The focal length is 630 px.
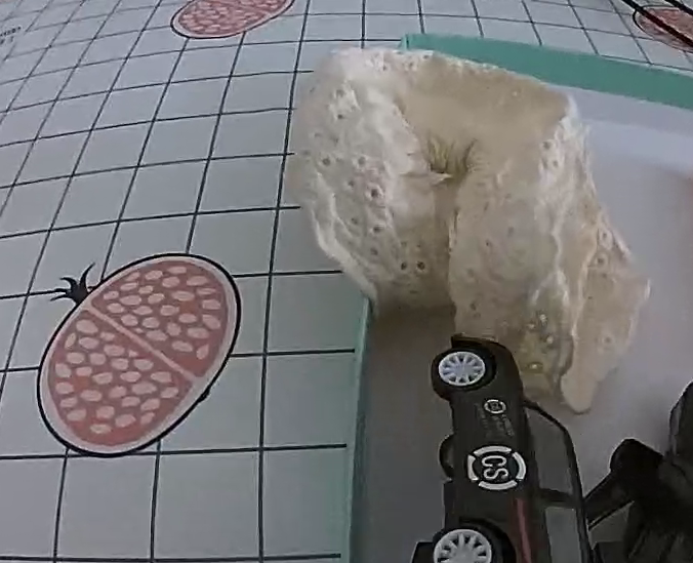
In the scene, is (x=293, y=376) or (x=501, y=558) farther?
(x=293, y=376)

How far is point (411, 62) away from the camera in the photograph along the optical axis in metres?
0.180

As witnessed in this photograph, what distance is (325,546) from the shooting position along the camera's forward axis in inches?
5.69

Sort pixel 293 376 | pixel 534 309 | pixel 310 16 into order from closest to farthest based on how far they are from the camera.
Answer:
pixel 534 309, pixel 293 376, pixel 310 16

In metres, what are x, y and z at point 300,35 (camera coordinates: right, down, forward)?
(-0.028, -0.121, 0.295)

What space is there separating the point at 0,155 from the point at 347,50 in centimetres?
17.8

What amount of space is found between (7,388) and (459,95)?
16.1cm

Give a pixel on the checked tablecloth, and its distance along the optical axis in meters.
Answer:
(106,159), 0.242 meters

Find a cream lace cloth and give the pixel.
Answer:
[475,210]

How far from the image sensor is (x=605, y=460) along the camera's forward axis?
0.151m

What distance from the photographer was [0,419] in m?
0.171

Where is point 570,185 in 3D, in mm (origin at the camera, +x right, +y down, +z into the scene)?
(50, -23, 138)

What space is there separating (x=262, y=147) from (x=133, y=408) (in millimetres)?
113

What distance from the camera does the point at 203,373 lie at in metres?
0.177

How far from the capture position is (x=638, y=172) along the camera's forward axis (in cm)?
22.2

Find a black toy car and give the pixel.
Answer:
(505, 492)

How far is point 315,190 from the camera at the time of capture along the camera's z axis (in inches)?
5.71

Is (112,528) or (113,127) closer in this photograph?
(112,528)

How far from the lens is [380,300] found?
152 millimetres

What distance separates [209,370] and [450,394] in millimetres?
85
